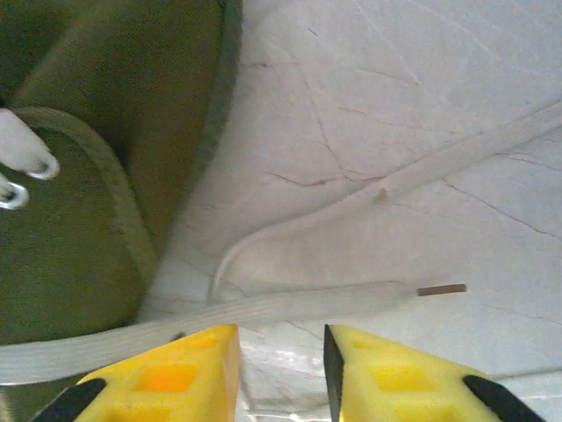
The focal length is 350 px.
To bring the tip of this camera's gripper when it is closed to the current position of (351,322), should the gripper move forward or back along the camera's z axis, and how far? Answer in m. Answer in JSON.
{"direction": "forward", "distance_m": 0.051}

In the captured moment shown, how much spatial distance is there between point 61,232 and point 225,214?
0.209 feet

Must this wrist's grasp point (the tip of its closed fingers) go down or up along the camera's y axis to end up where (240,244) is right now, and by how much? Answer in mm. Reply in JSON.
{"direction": "up", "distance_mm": 21}

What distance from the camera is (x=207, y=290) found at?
15.1cm

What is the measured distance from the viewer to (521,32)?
0.129 m

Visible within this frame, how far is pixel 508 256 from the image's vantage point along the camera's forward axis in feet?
0.439

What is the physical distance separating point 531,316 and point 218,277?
127mm

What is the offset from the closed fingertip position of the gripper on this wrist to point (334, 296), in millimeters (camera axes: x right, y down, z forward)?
(22, 0, 51)

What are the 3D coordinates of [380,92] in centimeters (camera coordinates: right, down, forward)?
(4.1, -4.8, 13.7)

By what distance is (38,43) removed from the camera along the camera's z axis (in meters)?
0.116

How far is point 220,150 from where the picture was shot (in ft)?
0.482

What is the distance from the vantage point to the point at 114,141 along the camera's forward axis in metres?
0.103

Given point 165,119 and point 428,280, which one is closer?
point 165,119

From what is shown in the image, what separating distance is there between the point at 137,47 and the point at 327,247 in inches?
3.87

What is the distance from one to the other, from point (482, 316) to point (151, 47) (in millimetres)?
154

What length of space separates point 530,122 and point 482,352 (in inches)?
3.60

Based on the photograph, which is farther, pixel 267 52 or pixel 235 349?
pixel 267 52

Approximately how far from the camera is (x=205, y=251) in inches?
5.91

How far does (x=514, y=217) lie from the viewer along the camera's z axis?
13.3 centimetres

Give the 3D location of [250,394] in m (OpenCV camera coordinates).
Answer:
(-0.011, 0.080, 0.151)

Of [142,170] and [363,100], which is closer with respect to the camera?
[142,170]

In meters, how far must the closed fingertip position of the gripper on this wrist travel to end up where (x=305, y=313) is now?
0.055

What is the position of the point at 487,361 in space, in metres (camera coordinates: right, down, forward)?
(0.085, 0.060, 0.137)

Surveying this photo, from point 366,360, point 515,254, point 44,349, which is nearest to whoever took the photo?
point 366,360

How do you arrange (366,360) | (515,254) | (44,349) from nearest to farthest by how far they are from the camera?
1. (366,360)
2. (44,349)
3. (515,254)

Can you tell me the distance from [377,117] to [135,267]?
0.106 meters

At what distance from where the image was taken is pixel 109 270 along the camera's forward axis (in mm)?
106
